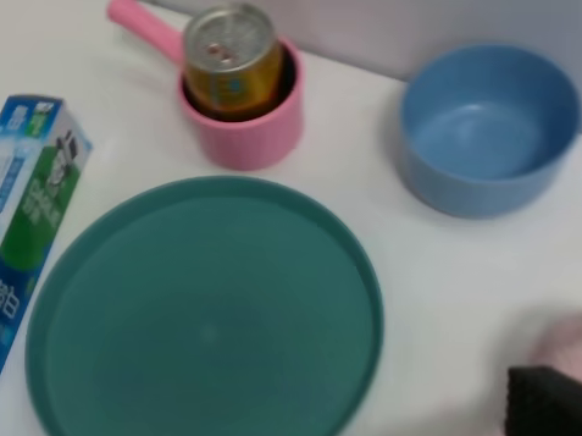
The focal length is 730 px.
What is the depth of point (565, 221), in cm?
47.1
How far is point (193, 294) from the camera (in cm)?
46.9
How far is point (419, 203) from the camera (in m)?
0.491
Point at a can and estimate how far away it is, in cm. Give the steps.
Pixel: (233, 50)
Opposite edges: (185, 63), (281, 60)
Apparent span = sqrt((281 - 185)^2 + (63 - 60)^2) = 96 px
Real span ≈ 6.1 cm
Distance from the camera = focal length * real span / apparent span = 730 * 6.1 / 96 = 46.4 cm
